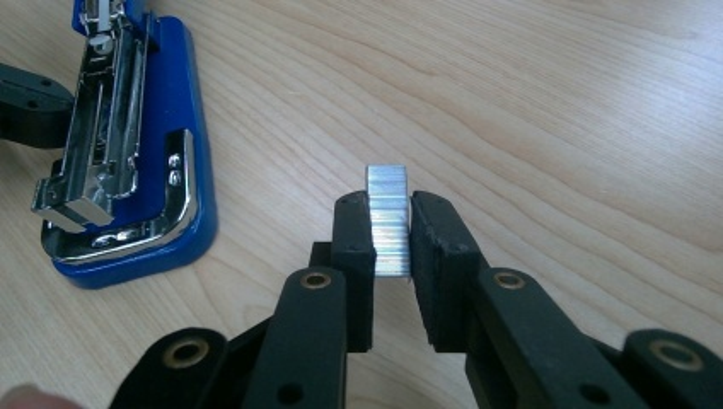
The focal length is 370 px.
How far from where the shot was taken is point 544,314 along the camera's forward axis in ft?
0.20

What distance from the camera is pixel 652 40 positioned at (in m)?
0.18

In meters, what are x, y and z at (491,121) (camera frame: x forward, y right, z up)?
(0.159, 0.056, 0.035)

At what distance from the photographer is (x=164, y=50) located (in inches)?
6.90

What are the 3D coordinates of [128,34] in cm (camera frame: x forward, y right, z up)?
(15.8, -10.0, 7.3)

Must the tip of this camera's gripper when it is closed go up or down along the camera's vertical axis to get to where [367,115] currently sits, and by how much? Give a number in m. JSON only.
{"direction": "up", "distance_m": 0.046}

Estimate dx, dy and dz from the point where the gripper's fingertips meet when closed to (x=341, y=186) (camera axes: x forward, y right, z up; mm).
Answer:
(36, -16, 14)

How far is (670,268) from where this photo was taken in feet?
0.41

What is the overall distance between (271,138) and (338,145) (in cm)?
3.0

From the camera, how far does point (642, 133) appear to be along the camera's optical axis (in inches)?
5.96

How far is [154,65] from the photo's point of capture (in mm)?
170

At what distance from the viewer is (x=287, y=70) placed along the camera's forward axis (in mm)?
181

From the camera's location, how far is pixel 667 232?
0.13 meters

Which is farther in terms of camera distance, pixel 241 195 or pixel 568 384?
pixel 241 195

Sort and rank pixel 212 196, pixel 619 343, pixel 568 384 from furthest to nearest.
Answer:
pixel 212 196, pixel 619 343, pixel 568 384

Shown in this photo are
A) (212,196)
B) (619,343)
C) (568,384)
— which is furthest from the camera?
(212,196)

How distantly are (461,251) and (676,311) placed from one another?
0.10 metres

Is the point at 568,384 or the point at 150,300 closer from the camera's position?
the point at 568,384

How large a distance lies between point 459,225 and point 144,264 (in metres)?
0.11

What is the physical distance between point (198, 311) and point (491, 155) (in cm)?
12.5

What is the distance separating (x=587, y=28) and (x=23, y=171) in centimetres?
27.1

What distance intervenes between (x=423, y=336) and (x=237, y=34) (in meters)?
0.17

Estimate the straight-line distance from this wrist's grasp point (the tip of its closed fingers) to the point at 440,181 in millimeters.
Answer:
44

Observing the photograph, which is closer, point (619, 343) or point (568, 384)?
point (568, 384)

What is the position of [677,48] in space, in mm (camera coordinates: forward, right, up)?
(172, 148, 73)

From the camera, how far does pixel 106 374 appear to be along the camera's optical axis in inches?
4.72

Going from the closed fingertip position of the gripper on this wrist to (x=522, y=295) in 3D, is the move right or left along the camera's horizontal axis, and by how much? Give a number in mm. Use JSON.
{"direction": "right", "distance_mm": 20}
